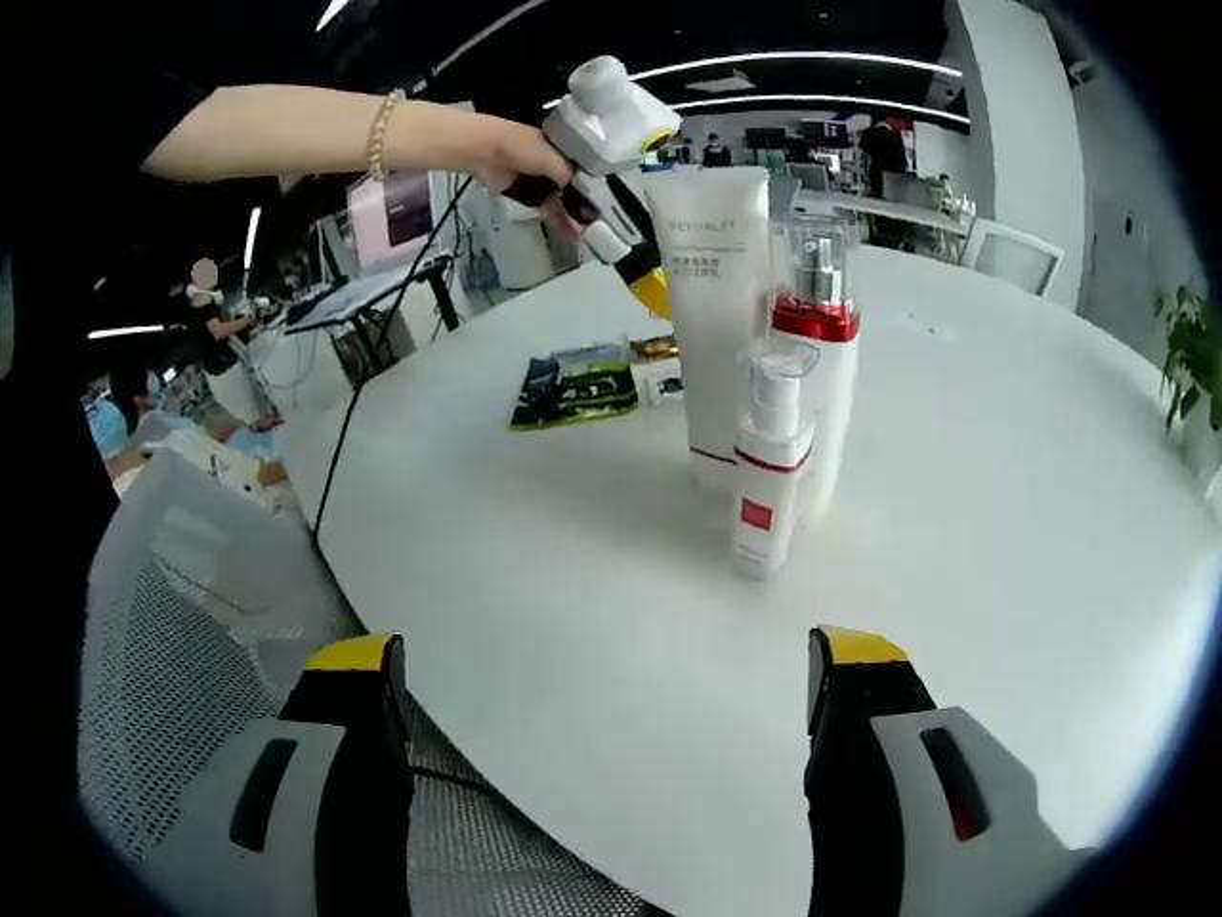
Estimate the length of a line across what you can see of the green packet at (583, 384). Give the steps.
Physical span ≈ 11.1 cm
Edges: (521, 395), (630, 376)
Span in the image = √((630 - 521)² + (395 - 376)²) = 111 px
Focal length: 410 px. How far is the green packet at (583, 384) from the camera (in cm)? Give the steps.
Depth = focal length × physical span / span in the image = 410 × 11.1 / 111 = 41.0 cm
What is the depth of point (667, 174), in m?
0.148
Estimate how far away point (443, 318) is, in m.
0.852
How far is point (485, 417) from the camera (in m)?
0.384
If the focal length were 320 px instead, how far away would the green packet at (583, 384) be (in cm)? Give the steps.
Depth = focal length × physical span / span in the image = 320 × 11.1 / 111 = 32.0 cm
